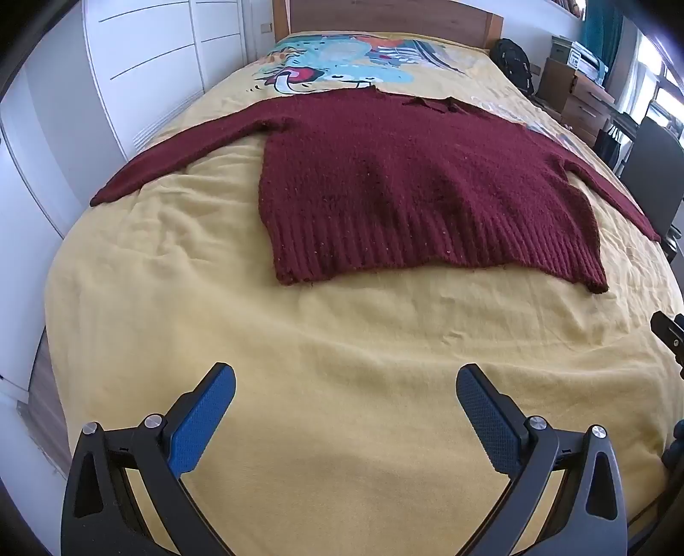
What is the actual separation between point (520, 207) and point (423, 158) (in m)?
0.125

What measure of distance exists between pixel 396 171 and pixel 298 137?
141mm

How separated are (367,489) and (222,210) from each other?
0.914 ft

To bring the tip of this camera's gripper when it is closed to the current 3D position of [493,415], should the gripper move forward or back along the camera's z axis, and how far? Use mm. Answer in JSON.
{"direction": "back", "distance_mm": 61}

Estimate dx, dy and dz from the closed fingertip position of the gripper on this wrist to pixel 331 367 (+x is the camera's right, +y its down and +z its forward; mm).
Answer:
(-8, 19, 37)

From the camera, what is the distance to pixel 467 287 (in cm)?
20.0

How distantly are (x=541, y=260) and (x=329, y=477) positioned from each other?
25.9 cm

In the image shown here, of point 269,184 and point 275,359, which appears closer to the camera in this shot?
point 275,359

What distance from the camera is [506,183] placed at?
25.4 cm

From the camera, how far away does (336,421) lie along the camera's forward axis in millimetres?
149

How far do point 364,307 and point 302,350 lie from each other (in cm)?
5.5

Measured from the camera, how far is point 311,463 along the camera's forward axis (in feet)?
0.438

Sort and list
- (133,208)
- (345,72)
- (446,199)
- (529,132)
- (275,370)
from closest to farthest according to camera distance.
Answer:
1. (275,370)
2. (446,199)
3. (133,208)
4. (529,132)
5. (345,72)

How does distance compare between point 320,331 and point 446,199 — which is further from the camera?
point 446,199

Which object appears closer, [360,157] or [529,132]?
[360,157]

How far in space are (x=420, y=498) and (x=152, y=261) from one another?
0.307 m

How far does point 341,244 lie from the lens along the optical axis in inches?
8.35

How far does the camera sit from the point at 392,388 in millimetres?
160

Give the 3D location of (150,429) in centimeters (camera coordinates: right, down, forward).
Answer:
(-6.0, 4.4, 5.5)

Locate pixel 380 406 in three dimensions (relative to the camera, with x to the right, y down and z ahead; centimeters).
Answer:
(2.3, 7.7, 15.4)

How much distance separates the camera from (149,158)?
0.332 metres

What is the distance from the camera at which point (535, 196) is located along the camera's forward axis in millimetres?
248

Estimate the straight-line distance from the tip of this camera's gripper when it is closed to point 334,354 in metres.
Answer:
0.042

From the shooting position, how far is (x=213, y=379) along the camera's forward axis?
89 millimetres

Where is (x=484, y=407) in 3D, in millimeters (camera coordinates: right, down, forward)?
(50, 43, 77)

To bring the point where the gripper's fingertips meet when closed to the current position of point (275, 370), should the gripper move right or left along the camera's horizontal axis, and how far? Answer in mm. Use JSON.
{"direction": "left", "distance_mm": 45}

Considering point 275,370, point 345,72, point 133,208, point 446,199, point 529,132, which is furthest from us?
point 345,72
